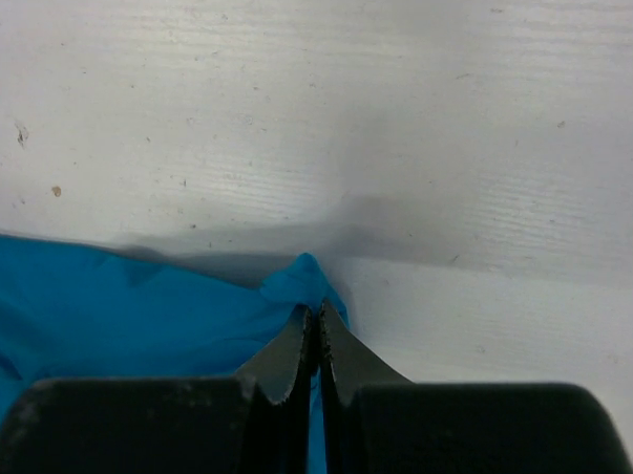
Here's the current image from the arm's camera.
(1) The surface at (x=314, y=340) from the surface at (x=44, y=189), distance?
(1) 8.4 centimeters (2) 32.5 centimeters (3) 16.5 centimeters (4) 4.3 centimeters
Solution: 3
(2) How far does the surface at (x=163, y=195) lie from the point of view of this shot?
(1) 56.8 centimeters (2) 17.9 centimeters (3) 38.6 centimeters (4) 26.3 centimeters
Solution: 2
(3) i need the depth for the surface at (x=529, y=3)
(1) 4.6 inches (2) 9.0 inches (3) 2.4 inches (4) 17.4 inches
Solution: 1
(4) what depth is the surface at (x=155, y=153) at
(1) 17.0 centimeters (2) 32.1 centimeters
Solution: 1
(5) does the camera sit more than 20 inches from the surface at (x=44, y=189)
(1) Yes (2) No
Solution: 2
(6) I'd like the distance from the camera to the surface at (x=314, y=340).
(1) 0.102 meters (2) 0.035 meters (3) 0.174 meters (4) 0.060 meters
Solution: 1
